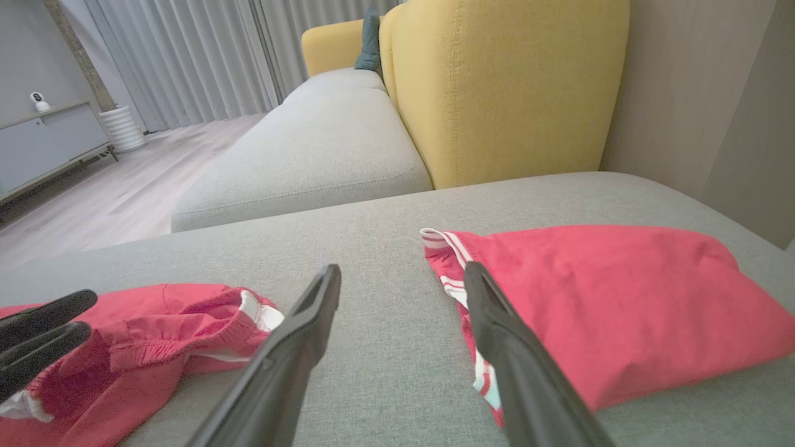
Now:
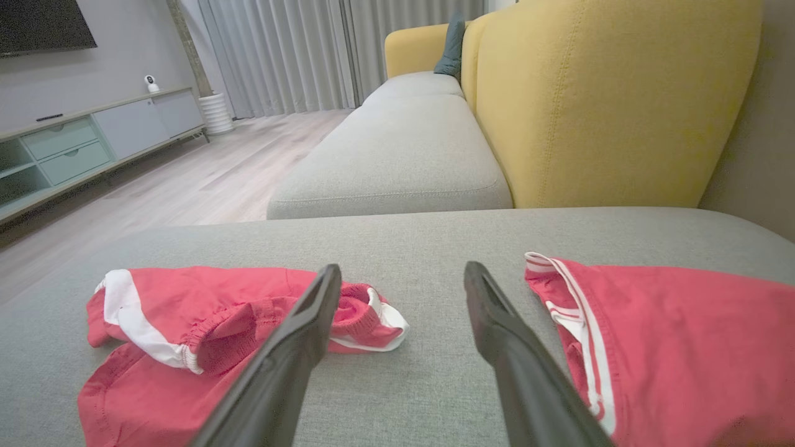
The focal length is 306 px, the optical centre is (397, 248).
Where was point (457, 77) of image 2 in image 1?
[378, 71]
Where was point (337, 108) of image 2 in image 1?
[261, 112]
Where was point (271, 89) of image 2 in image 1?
[185, 97]
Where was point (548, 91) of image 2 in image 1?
[445, 70]
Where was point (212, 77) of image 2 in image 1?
[113, 89]
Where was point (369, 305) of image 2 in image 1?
[239, 311]
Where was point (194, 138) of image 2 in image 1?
[100, 158]
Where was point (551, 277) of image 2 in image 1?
[449, 252]
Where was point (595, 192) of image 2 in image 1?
[503, 167]
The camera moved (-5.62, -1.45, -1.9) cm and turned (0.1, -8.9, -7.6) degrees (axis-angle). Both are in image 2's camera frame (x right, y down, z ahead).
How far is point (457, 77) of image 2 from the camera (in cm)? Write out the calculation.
In image 1: (378, 71)
Lens distortion: small
With the camera's turn undone = (378, 71) rotated by (-0.1, 8.9, 7.6) degrees = (449, 72)
Parallax in x = 449 - 457 = -8 px, too small to triangulate
Depth ≈ 215.3 cm
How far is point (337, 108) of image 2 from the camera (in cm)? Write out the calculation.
In image 1: (261, 112)
Lens distortion: small
With the camera's turn undone = (261, 112) rotated by (-0.1, 8.9, 7.6) degrees = (332, 106)
Parallax in x = 332 - 337 = -5 px, too small to triangulate
Depth ≈ 364.4 cm
